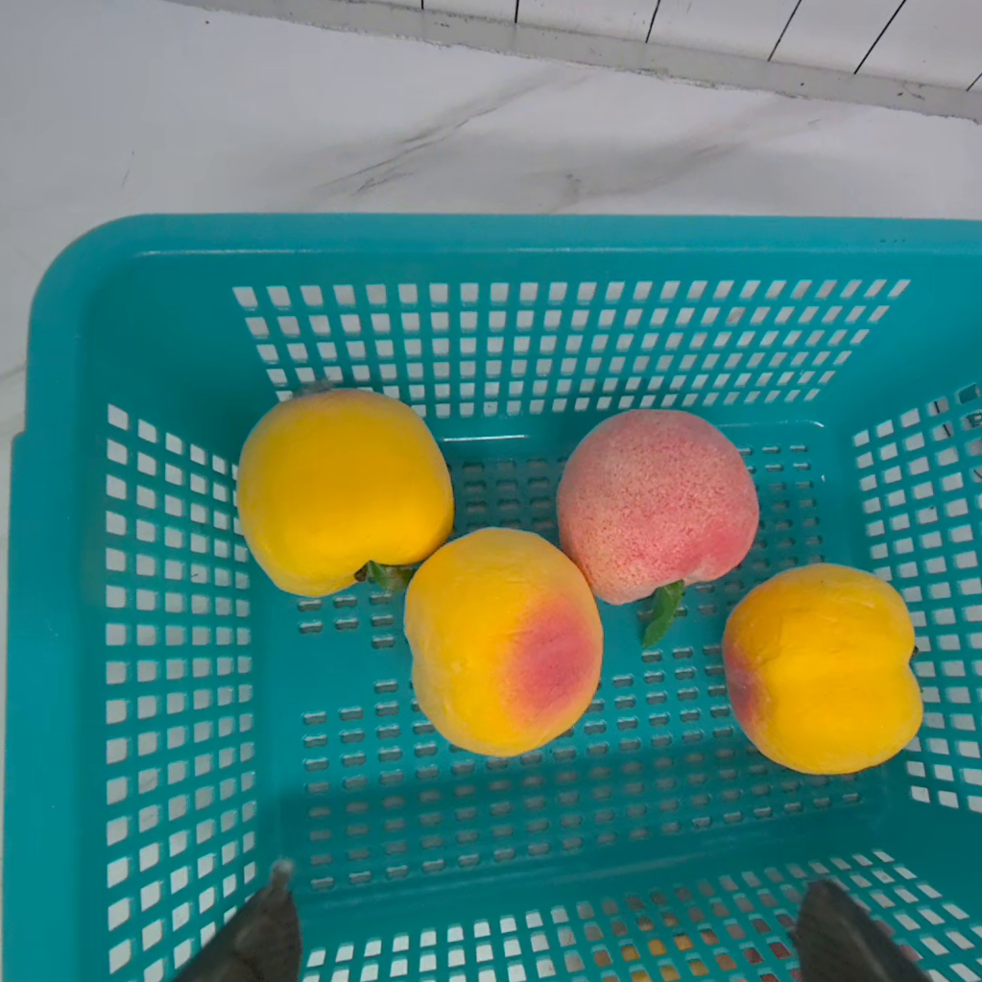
If the pink-orange peach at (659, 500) were pushed a little toward the right edge of the frame, would it get farther from the centre?
Yes
Which vertical rule-of-thirds line is the pink-orange peach farther from: left or right?
Left
